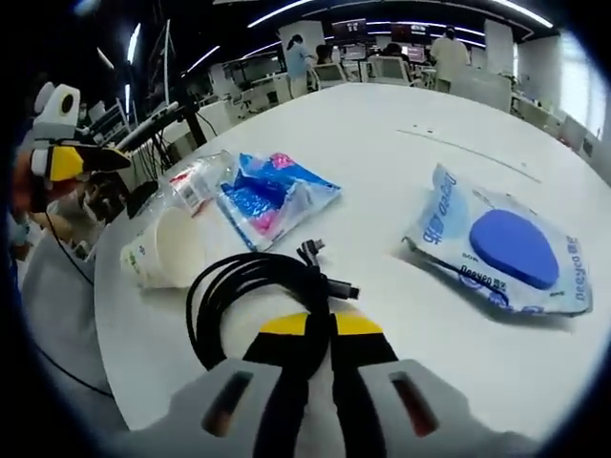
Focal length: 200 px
<question>How far is the white desk @ (x=401, y=114) from me, looking through this camera? No need to be exact. Tell me briefly.</question>
<answer>The white desk @ (x=401, y=114) sits 37 centimetres from the camera.</answer>
<question>Is pixel (x=424, y=114) further back in the scene than pixel (x=432, y=167)?</question>
<answer>yes</answer>
<question>Depth reading at pixel (x=321, y=109)? No need to be exact. Tell me briefly.</question>
<answer>The scene depth at pixel (x=321, y=109) is 47 centimetres.</answer>
<question>From the camera's viewpoint, is pixel (x=170, y=249) closer in than pixel (x=289, y=115)?</question>
<answer>yes</answer>
